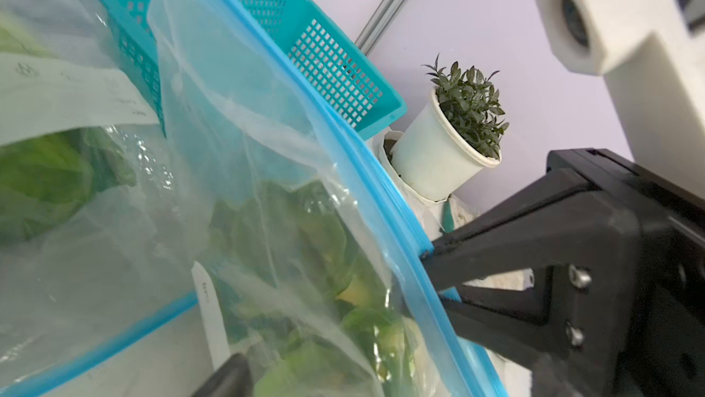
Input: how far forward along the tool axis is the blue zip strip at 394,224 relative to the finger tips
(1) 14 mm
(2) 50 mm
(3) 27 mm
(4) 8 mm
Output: (2)
